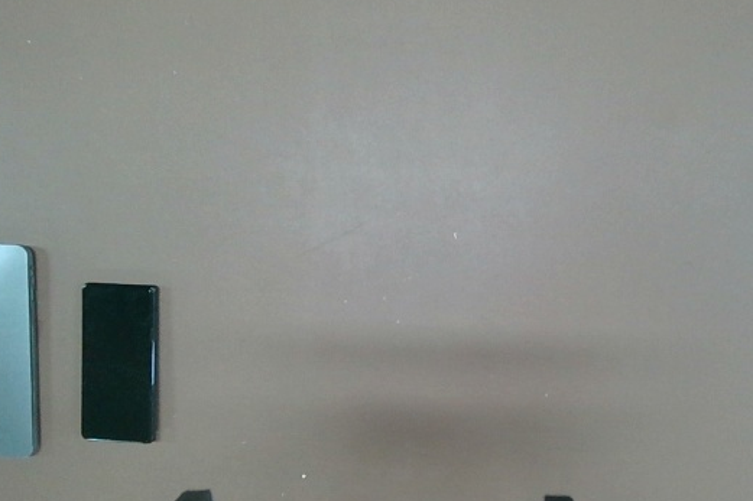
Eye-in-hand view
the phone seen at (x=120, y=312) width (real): 75 mm
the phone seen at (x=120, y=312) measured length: 156 mm
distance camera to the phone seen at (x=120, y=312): 546 mm
